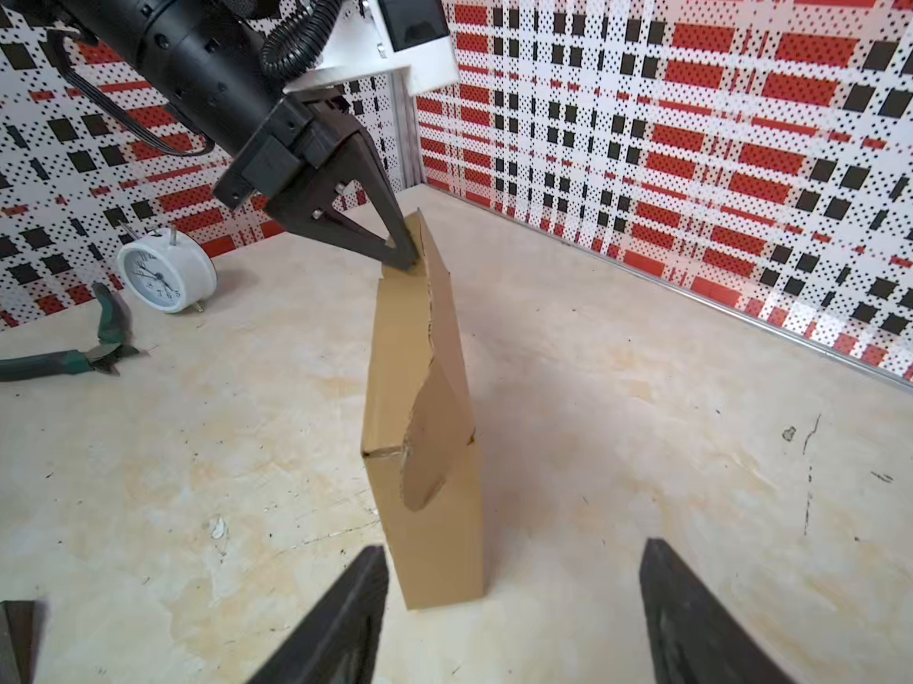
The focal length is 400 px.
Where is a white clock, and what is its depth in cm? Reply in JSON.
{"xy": [167, 268], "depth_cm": 44.1}
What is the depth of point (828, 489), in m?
0.34
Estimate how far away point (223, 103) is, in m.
0.20
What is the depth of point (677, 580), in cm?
8.0
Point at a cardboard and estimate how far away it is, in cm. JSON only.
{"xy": [417, 436], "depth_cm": 14.8}
